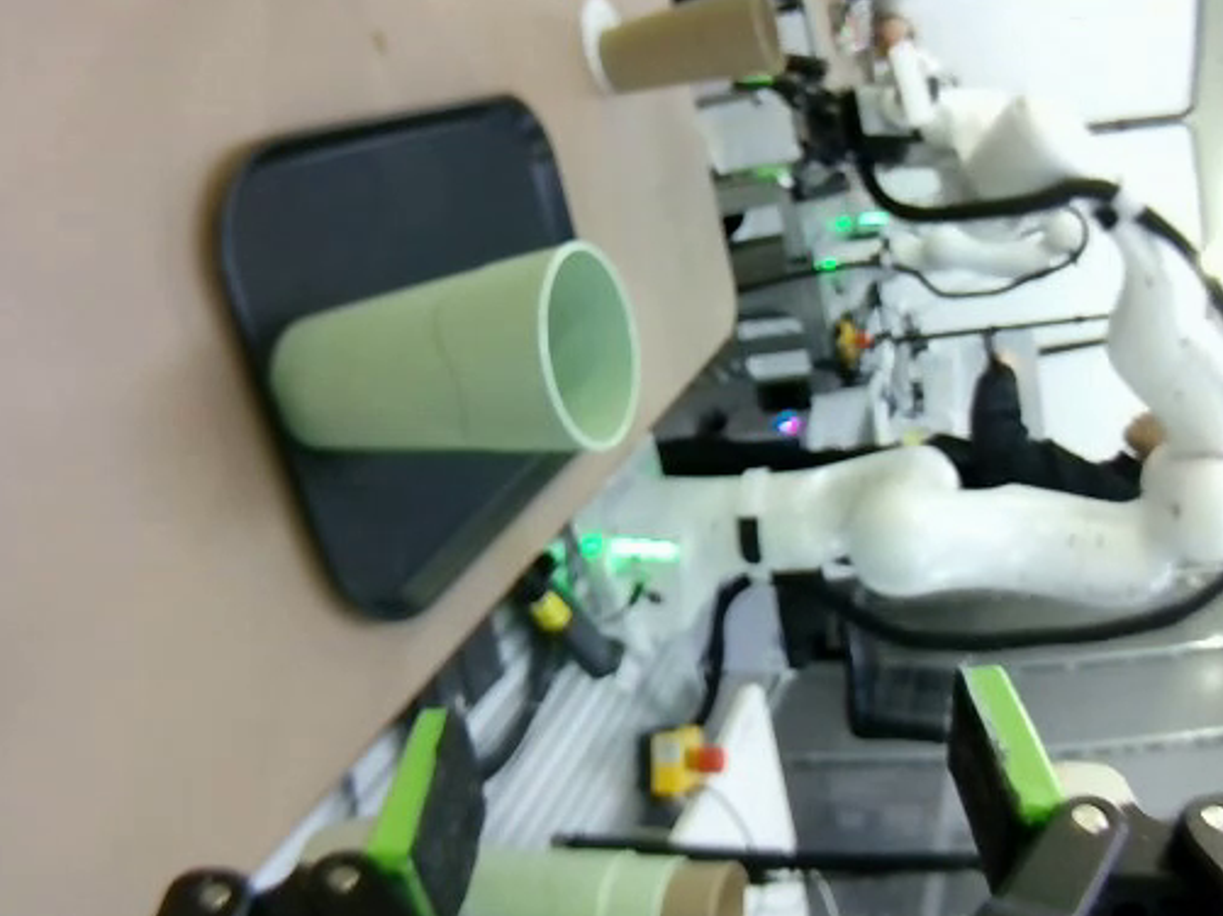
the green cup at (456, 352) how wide 0.075 m
